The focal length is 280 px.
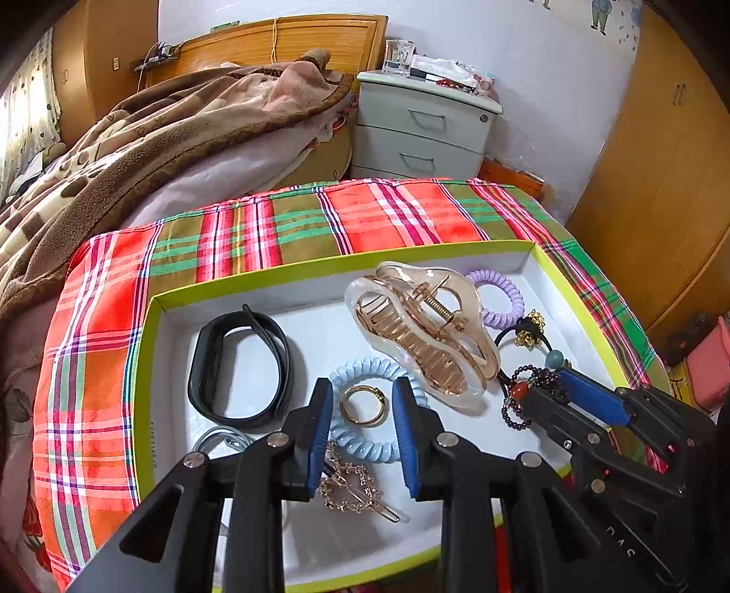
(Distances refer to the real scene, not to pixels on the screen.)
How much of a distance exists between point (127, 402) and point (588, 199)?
1518 mm

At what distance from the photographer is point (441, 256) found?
0.586ft

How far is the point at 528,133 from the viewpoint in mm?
857

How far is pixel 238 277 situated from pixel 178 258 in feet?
0.291

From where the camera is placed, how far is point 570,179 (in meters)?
0.915

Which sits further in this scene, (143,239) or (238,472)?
(143,239)

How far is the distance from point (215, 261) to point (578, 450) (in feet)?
0.818

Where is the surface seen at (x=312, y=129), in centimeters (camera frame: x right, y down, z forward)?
(-10.9, -41.8, 53.0)

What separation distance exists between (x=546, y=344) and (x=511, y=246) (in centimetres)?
7.9

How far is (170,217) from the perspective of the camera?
211 millimetres

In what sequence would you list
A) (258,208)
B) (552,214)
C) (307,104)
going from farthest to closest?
(552,214)
(307,104)
(258,208)

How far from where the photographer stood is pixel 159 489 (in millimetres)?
50

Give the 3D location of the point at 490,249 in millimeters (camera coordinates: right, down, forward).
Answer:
(95, -47, 187)

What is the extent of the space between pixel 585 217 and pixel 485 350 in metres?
1.330

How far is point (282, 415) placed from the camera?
12.8cm

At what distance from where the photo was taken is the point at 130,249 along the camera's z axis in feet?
0.597

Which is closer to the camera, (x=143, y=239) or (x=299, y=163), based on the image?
(x=143, y=239)

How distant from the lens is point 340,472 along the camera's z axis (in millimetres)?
114

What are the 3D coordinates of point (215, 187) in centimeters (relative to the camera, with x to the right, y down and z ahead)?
(-22.5, -19.5, 36.0)

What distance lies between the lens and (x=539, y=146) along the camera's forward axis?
0.875 meters

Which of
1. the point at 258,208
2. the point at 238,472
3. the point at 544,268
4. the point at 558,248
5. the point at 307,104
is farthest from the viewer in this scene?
the point at 307,104

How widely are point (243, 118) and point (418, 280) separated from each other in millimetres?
503

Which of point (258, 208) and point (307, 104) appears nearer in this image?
point (258, 208)
